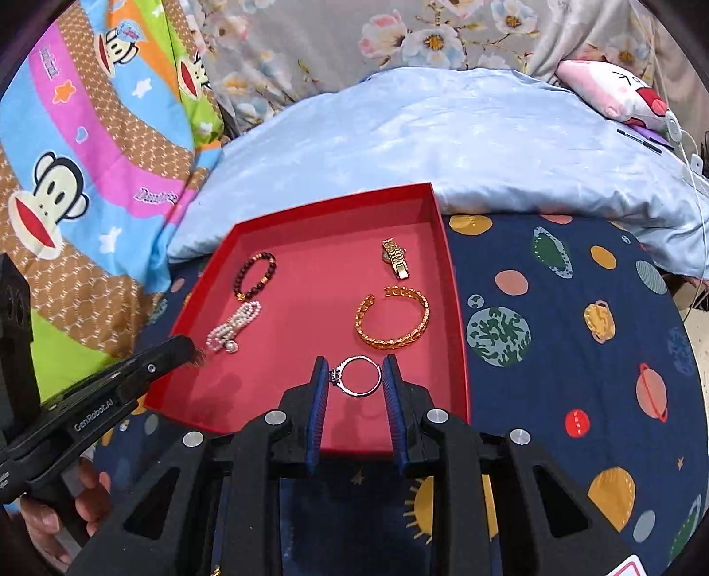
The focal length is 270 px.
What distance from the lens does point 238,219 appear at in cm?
33.9

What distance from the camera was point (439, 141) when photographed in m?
0.35

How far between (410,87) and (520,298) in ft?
2.62

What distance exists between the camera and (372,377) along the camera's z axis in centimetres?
18.9

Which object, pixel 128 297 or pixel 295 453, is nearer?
pixel 295 453

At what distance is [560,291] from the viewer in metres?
0.19

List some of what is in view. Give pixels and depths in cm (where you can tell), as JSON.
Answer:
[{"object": "gold bangle", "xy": [392, 323]}, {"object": "silver ring", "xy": [357, 376]}, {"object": "red tray", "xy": [456, 310], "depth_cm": 15.3}]

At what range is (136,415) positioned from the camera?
0.717 ft

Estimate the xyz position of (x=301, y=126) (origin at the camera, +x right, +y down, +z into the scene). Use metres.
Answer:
(-0.145, -0.459, 0.621)

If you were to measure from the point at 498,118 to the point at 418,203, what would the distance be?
0.36m

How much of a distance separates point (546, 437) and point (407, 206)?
244 mm

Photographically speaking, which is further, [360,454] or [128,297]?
[128,297]

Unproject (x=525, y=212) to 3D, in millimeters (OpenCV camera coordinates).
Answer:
(188, -95, 253)

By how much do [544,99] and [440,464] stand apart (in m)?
0.91

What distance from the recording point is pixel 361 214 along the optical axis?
0.938ft

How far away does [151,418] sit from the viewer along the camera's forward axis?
21.2cm

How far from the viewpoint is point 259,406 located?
198 mm

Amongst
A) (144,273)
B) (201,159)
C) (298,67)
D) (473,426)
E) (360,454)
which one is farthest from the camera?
(298,67)
